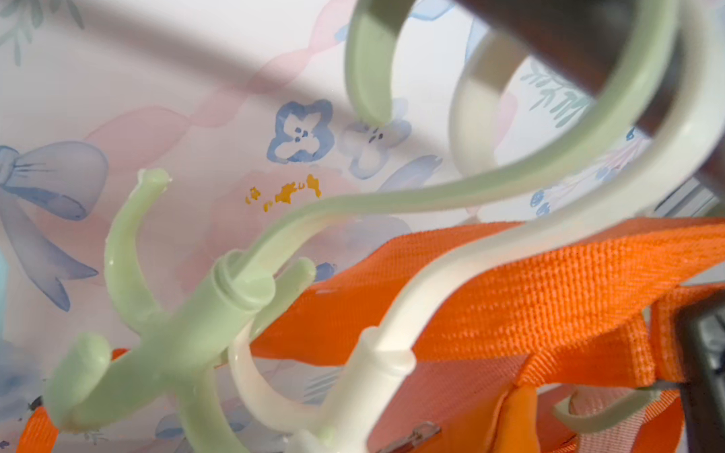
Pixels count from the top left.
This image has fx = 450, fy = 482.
Q1. Tell me how far into the scene pixel (x=76, y=84) sits, measured from the camera. I need it in centimeters.
A1. around 25.0 centimetres

Q2. How far away from the viewer does pixel (x=83, y=122) sit? I need it in centimeters.
A2. around 26.4 centimetres

Q3. between pixel (x=106, y=26) and pixel (x=706, y=239) which is further from camera
A3. pixel (x=106, y=26)

Q4. Work out which of pixel (x=135, y=73) and pixel (x=690, y=136) is closer to the camera.
A4. pixel (x=690, y=136)

